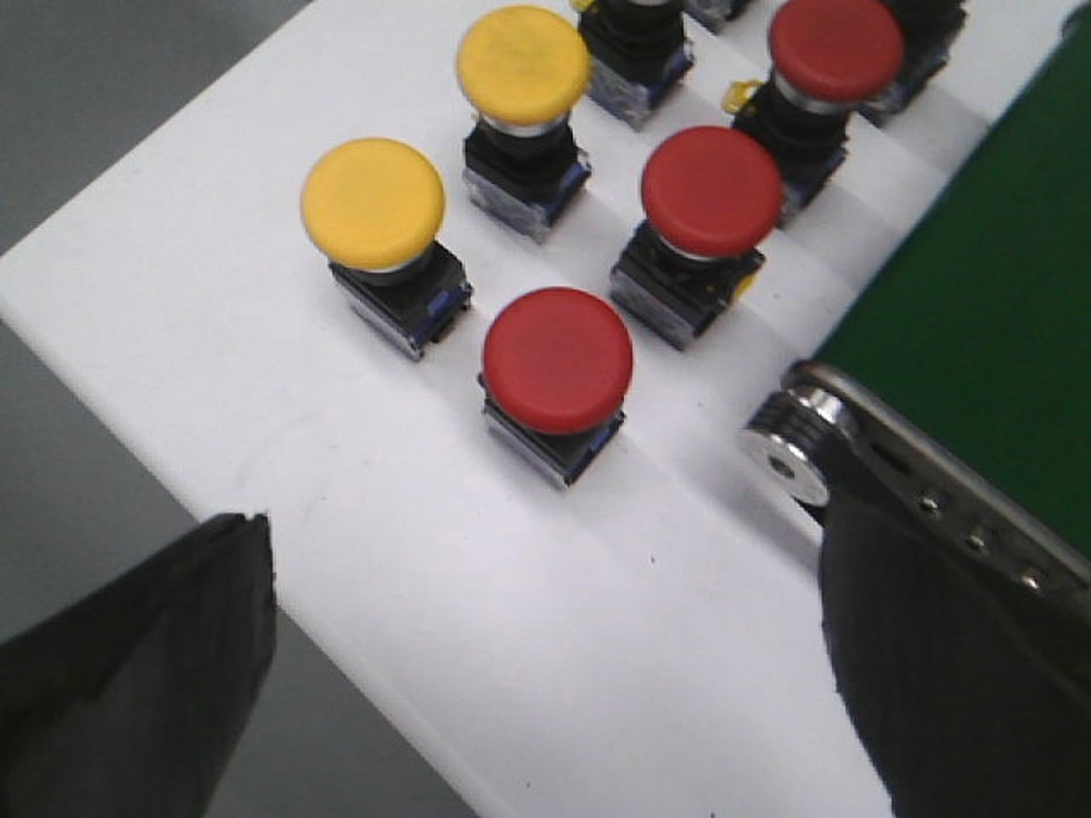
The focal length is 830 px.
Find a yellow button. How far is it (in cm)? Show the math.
Location: (524, 63)
Endpoints: (457, 65), (588, 65)
Size in the image = 588 - 457 = 131 px
True size ≈ 3.7 cm
Distance from the camera = focal length * true size / size in the image = 830 * 3.7 / 131 = 23.4 cm
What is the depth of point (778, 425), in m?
0.211
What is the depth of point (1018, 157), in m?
0.236
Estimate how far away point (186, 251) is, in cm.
29.8
